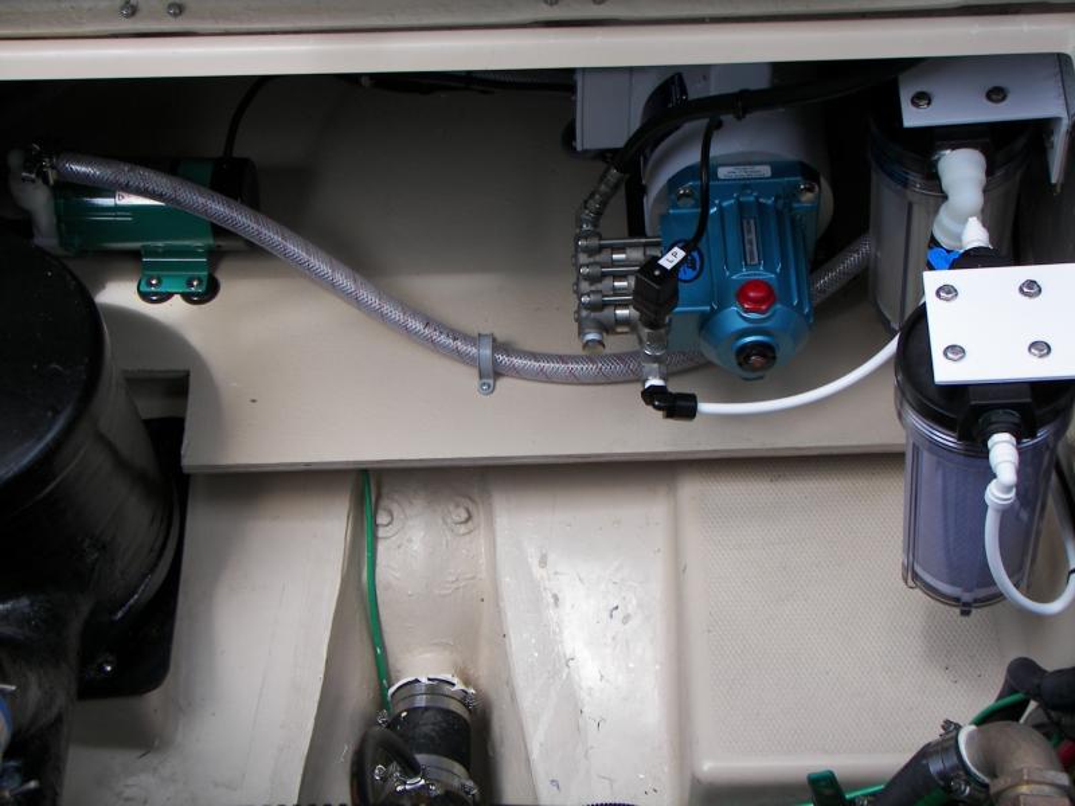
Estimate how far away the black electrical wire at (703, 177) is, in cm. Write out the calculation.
Opposite edges: (715, 117), (693, 252)
Physical size ≈ 11.5 cm
Apparent size = sqrt((715 - 693)^2 + (252 - 117)^2) = 137 px
Focal length ≈ 2200 px
Depth = focal length * physical size / apparent size = 2200 * 11.5 / 137 = 184.7 cm
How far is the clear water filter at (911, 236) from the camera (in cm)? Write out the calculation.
Opposite edges: (892, 115), (892, 330)
Physical size ≈ 17.5 cm
Apparent size = 330 - 115 = 215 px
Depth = focal length * physical size / apparent size = 2200 * 17.5 / 215 = 179.1 cm
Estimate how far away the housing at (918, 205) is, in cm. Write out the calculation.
Opposite edges: (896, 113), (896, 330)
Physical size ≈ 17.6 cm
Apparent size = 330 - 113 = 217 px
Depth = focal length * physical size / apparent size = 2200 * 17.6 / 217 = 178.4 cm
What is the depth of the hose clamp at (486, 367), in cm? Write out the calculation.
Opposite edges: (485, 333), (486, 395)
Physical size ≈ 5.6 cm
Apparent size = sqrt((486 - 485)^2 + (395 - 333)^2) = 62 px
Depth = focal length * physical size / apparent size = 2200 * 5.6 / 62 = 198.7 cm
